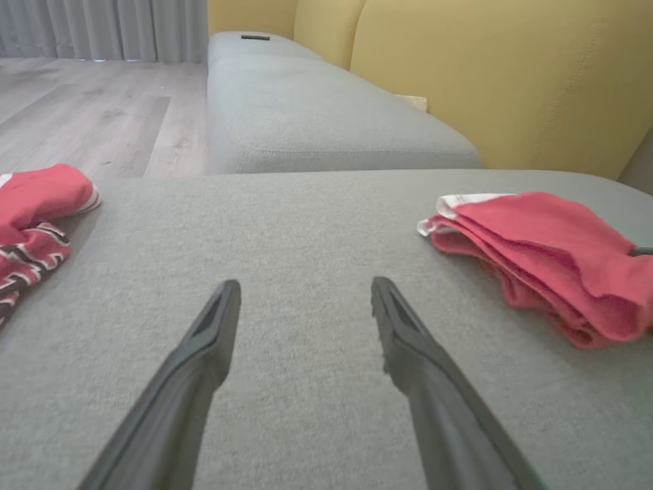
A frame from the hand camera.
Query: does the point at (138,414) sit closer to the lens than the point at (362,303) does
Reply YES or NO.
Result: YES.
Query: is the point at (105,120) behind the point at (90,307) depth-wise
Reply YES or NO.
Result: YES.
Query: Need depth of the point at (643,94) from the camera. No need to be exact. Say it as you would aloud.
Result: Twenty-six inches.
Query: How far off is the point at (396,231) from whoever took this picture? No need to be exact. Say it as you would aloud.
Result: Twelve inches.
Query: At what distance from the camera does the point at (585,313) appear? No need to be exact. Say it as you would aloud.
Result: Eight inches.
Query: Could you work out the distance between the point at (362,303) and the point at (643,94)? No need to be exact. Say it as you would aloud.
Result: Thirty-two inches.
